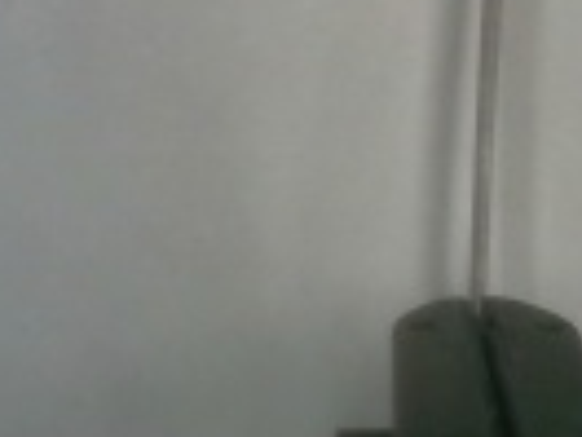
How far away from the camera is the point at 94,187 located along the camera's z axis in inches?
4.52

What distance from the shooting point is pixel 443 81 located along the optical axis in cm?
11.3

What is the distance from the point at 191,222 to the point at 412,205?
0.085 ft

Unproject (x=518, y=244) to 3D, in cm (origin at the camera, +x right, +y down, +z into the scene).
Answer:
(2.7, 0.3, 11.2)

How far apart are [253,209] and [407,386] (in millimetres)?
38

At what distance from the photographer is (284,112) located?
0.114m

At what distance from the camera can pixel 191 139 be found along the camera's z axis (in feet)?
0.375

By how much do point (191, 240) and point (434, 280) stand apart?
1.14 inches

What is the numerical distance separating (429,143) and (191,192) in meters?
0.028

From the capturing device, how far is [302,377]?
0.114 metres

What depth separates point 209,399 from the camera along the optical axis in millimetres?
114

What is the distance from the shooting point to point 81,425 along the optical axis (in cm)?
11.5

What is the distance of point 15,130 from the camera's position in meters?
0.115

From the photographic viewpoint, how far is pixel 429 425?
0.251 feet

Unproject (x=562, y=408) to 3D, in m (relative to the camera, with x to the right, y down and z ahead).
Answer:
(0.023, 0.016, 0.077)

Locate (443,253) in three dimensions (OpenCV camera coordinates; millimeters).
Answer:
(18, 4, 113)

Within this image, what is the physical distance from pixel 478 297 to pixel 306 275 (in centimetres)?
2.1
